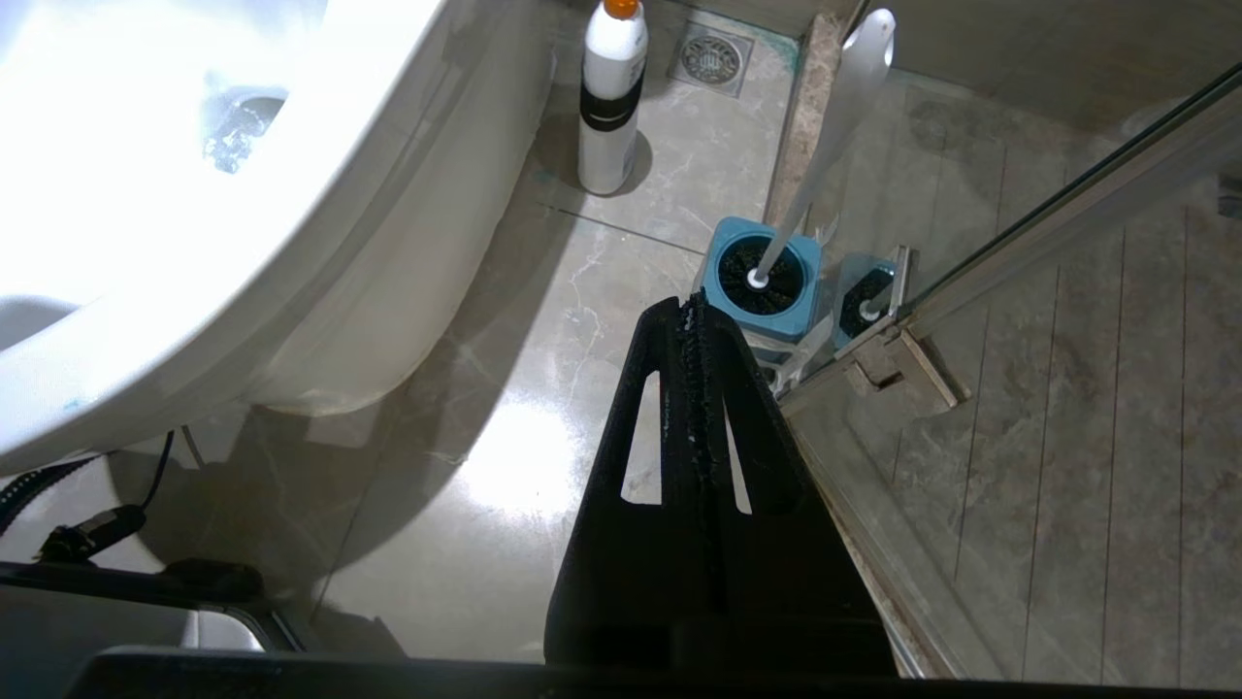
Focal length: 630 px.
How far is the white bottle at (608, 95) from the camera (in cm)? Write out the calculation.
Real size ~ 5.5 cm
Opposite edges: (581, 93), (638, 99)
Size in pixels = sqrt((638 - 581)**2 + (99 - 93)**2) = 57 px
Depth = focal length * real size / size in pixels = 630 * 5.5 / 57 = 60.8 cm
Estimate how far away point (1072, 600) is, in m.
0.652
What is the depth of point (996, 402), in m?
0.706
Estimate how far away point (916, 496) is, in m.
0.666
